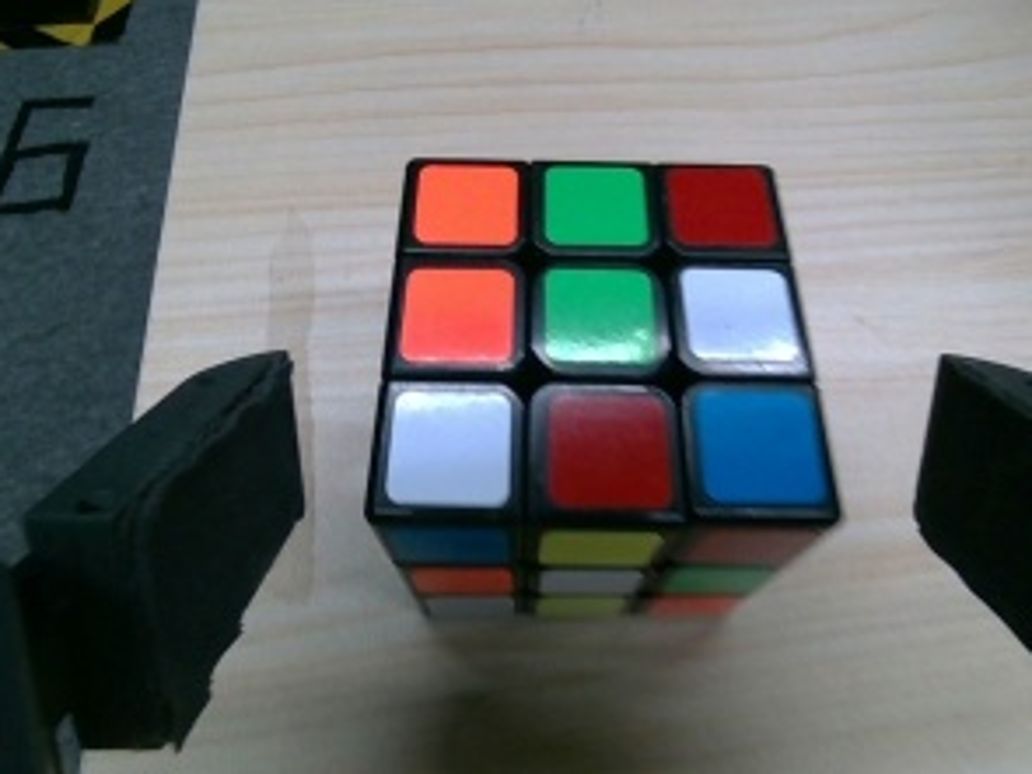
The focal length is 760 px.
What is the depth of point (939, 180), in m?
0.191
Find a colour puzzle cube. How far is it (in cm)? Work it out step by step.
Position in the image: (599, 485)
Edges: (383, 388), (813, 388)
Span in the image = 813 − 383 = 430 px
Physical span ≈ 5.4 cm
Depth = focal length × physical span ÷ span in the image = 760 × 5.4 ÷ 430 = 9.5 cm
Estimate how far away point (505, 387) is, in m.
0.096
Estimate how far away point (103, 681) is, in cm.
6.4
